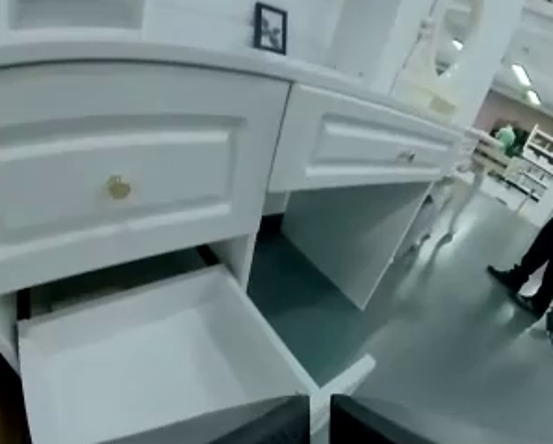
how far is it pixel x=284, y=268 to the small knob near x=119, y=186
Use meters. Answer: About 0.993 m
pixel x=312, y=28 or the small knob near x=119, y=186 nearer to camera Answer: The small knob near x=119, y=186
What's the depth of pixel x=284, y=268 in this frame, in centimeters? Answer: About 122.5 cm
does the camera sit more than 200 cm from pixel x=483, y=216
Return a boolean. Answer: True
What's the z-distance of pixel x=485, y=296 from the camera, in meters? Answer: About 1.397 m
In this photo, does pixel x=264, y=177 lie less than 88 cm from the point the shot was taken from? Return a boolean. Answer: True
